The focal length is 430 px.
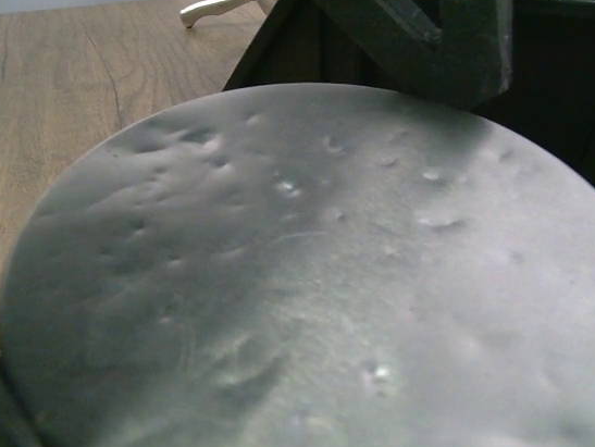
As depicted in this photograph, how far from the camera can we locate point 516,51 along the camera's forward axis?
12.0 centimetres

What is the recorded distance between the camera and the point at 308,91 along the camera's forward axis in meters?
0.086

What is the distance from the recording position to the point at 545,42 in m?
0.114

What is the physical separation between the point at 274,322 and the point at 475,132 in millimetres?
53

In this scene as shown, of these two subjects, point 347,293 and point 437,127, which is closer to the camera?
point 347,293

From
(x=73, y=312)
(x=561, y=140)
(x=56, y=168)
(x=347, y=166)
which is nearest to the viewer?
(x=73, y=312)

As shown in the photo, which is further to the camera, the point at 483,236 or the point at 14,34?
the point at 14,34

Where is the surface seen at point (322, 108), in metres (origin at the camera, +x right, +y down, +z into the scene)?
(0.005, -0.022, 0.082)

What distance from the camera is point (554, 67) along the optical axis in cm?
11.7

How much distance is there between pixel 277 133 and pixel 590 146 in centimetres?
9.9

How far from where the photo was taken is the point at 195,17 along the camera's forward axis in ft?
1.215

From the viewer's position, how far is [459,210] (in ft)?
0.195

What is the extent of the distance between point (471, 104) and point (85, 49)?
13.41 inches

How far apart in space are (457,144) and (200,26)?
0.361 m

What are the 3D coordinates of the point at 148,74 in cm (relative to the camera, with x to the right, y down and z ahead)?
(-10.0, -10.0, 29.0)

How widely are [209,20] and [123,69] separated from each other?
131 mm

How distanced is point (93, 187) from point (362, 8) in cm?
6.3

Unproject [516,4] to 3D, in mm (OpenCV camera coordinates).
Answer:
(58, -58, 111)

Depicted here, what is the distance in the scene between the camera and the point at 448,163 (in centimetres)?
6.8

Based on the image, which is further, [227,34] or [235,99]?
[227,34]

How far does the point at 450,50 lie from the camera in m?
0.079

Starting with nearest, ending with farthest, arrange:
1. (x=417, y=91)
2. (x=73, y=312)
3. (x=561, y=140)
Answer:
(x=73, y=312)
(x=417, y=91)
(x=561, y=140)

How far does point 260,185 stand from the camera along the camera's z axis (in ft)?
0.208
